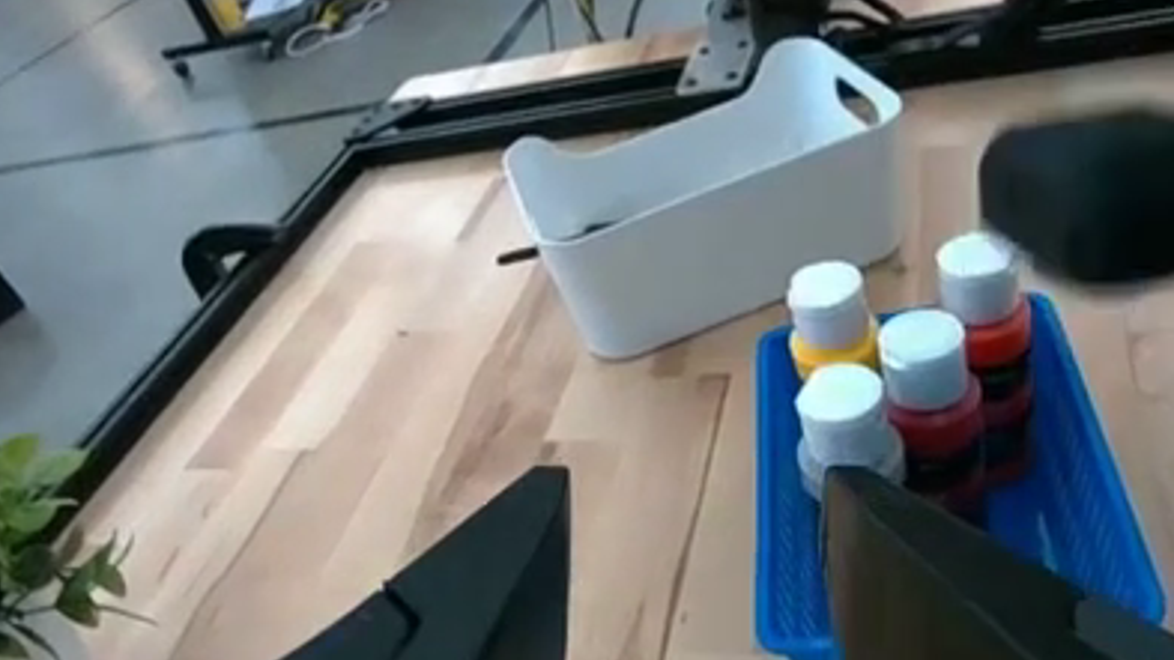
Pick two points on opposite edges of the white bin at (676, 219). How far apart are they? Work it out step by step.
Physical span ≈ 17.9 cm
Edges: (544, 260), (894, 129)
Span in the image = √((894 − 544)² + (260 − 129)²) = 374 px
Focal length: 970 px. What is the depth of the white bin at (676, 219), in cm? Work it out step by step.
Distance from the camera = focal length × physical span / span in the image = 970 × 17.9 / 374 = 46.4 cm
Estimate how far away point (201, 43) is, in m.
4.723
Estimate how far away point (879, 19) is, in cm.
70.0
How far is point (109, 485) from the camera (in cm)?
55.2
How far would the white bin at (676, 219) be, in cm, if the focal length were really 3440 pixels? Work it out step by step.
Distance from the camera = focal length × physical span / span in the image = 3440 × 17.9 / 374 = 164.6 cm
